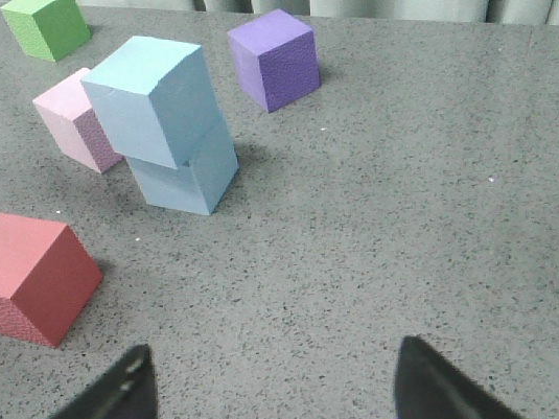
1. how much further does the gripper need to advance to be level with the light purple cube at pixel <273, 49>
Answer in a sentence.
The gripper's remaining advance to be level with the light purple cube at pixel <273, 49> is 15.1 in.
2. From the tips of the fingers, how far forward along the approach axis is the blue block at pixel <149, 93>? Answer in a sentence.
Along the gripper's pointing direction, the blue block at pixel <149, 93> lies ahead of the fingertips by 8.9 in.
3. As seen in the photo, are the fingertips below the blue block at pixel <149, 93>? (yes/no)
Yes.
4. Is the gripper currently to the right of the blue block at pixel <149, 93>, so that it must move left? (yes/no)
yes
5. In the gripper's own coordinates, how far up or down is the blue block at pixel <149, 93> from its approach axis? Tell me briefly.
Shift 1.7 in up.
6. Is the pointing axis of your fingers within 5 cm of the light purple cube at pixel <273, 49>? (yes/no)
no
